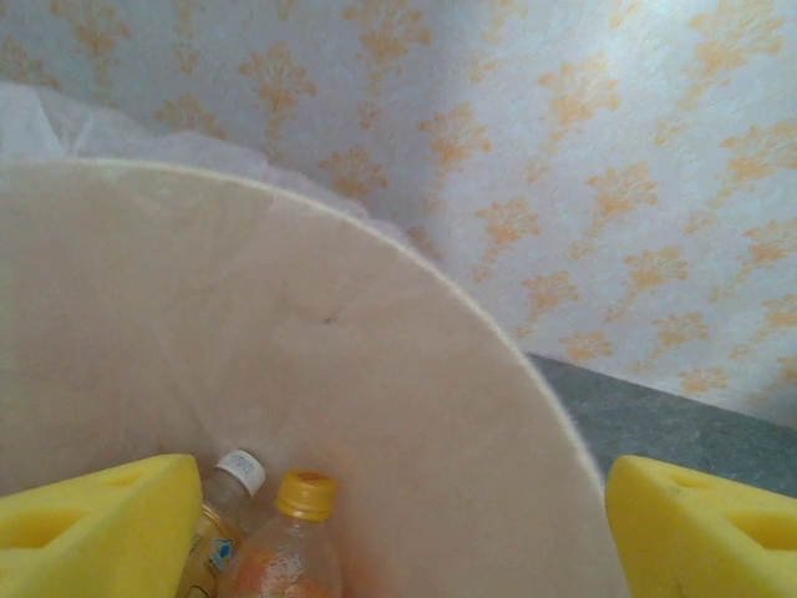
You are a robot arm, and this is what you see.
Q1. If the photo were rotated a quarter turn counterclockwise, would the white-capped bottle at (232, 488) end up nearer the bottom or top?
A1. Bottom.

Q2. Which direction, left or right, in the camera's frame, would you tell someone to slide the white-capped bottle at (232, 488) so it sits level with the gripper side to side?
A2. Right.

